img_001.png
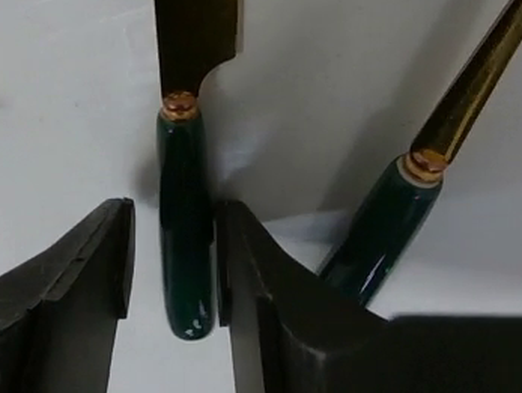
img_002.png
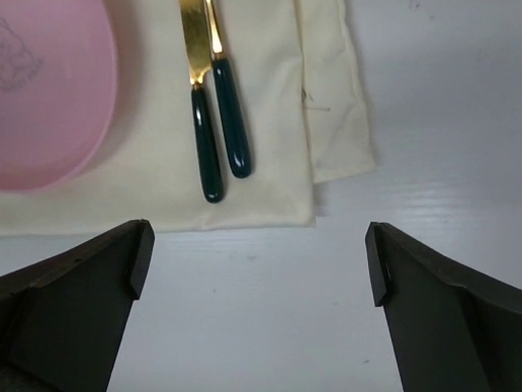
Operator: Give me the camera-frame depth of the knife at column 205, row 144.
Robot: 27.6 cm
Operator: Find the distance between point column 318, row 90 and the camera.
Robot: 25.8 cm
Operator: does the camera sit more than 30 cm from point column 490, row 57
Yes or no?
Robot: no
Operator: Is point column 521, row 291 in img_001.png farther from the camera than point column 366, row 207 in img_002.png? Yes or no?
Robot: no
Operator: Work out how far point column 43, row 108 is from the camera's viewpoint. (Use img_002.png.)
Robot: 29.2 cm
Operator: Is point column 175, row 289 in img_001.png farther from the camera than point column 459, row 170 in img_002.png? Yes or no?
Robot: no
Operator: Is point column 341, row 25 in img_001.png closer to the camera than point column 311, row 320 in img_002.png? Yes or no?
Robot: yes
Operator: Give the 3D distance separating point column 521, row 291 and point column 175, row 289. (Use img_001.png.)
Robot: 8.4 cm
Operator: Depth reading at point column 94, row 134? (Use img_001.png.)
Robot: 14.0 cm
